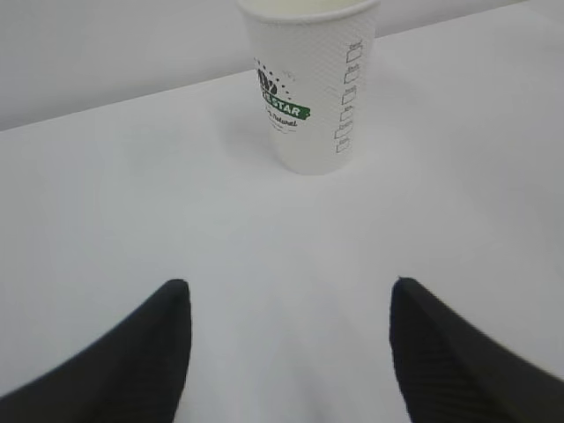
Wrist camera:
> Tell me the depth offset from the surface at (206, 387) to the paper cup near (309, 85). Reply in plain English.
Behind the surface at (206, 387), at a greater camera distance, sits the paper cup near (309, 85), by 0.049m.
